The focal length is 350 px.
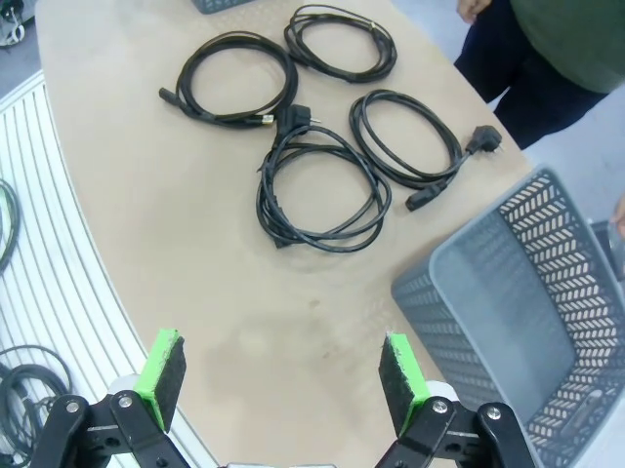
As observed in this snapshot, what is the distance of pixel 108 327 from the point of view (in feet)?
1.59

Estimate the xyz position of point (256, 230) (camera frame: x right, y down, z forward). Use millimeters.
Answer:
(-64, -12, 404)

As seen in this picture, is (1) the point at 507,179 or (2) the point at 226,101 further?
(1) the point at 507,179

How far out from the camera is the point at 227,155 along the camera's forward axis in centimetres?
42.2

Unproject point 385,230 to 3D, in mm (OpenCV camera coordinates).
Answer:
(88, -13, 425)

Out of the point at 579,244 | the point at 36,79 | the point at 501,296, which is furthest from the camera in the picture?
the point at 36,79

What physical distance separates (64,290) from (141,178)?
268 mm

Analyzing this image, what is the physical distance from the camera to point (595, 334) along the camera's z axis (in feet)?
1.22

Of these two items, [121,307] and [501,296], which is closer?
[501,296]

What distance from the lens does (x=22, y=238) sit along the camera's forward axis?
49.3 cm

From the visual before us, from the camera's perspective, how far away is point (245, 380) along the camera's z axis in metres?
0.36

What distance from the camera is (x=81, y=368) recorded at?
0.46m

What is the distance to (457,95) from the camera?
496mm

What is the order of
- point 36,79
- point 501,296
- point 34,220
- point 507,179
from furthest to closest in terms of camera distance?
point 36,79, point 34,220, point 507,179, point 501,296

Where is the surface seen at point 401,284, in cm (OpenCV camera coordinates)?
(9.6, 4.6, 37.4)

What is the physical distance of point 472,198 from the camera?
45.4 centimetres

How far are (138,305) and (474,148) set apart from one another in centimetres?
47.4

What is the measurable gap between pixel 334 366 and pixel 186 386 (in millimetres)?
166

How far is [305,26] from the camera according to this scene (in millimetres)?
480

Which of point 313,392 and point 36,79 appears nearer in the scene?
point 313,392

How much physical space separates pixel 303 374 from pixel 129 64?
49.3 centimetres

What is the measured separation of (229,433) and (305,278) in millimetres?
196

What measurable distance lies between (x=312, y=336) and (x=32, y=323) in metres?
0.48
